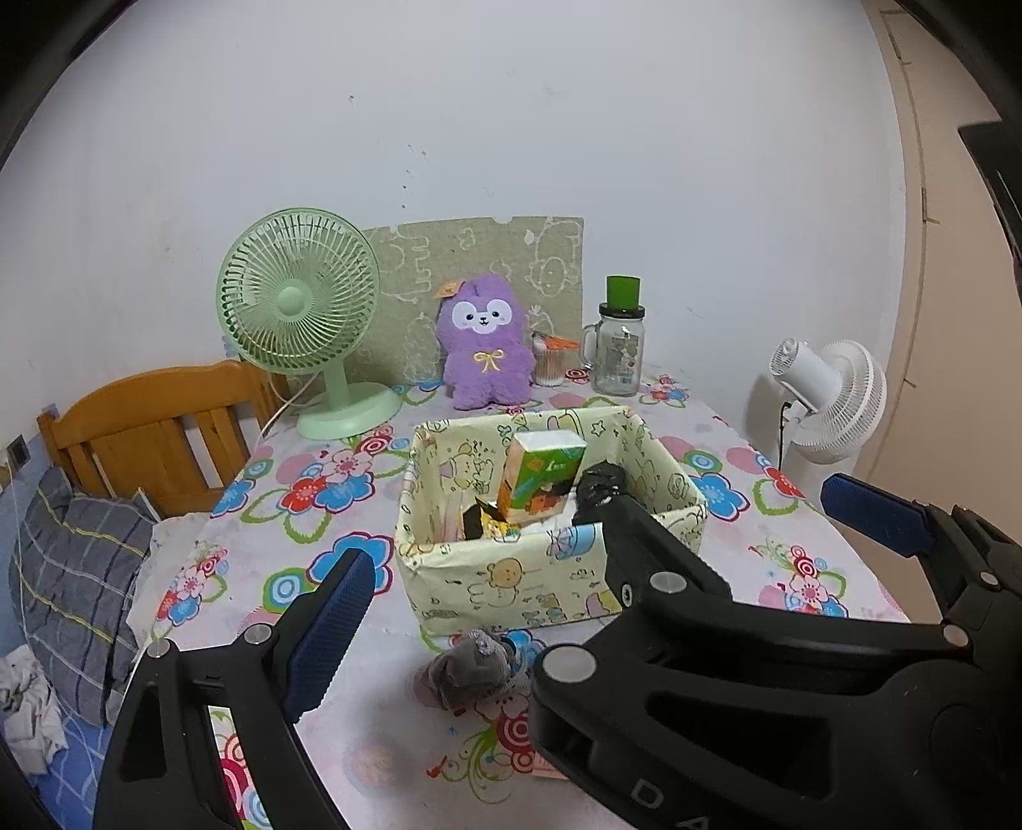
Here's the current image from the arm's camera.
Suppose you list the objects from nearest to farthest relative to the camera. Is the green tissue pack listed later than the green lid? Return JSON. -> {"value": "no"}
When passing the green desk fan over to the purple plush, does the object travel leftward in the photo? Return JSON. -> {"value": "no"}
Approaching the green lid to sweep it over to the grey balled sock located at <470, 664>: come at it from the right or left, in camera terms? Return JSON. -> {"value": "right"}
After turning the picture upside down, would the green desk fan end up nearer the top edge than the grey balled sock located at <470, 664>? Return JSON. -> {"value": "no"}
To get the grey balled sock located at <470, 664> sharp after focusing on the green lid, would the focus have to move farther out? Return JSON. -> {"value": "no"}
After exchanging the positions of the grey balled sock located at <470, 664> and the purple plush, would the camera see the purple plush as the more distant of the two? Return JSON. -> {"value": "no"}
